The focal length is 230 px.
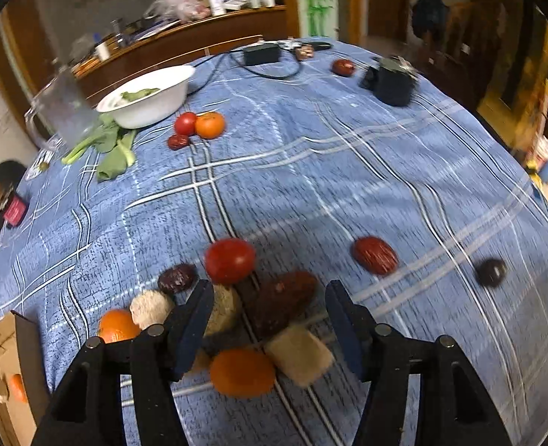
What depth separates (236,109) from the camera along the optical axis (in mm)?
243

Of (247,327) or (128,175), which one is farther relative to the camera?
(128,175)

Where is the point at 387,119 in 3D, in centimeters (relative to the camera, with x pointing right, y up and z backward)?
(13.6, 12.4, -23.0)

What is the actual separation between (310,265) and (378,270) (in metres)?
0.045

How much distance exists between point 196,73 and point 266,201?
37.0cm

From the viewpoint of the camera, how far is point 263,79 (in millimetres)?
302

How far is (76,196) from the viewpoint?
21.3 cm

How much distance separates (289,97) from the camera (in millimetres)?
232

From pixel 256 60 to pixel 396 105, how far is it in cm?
26.6

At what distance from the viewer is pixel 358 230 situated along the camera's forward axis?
0.157 metres

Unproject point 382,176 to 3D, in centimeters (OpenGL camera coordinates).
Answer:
(9.6, 4.1, -18.5)

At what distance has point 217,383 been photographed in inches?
3.61

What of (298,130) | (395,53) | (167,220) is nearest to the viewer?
(167,220)

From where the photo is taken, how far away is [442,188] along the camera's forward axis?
151 millimetres

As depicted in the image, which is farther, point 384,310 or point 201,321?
point 384,310

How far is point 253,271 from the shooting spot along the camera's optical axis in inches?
5.94

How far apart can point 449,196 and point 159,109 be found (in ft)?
1.104

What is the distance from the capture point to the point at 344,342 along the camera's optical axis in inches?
3.02

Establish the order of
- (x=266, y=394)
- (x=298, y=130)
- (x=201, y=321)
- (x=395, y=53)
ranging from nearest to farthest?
(x=201, y=321)
(x=266, y=394)
(x=298, y=130)
(x=395, y=53)

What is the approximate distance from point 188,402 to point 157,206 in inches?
6.12

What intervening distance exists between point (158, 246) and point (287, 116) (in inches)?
6.81

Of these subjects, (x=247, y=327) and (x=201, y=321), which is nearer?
(x=201, y=321)

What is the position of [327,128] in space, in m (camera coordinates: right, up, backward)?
(0.057, 0.100, -0.224)
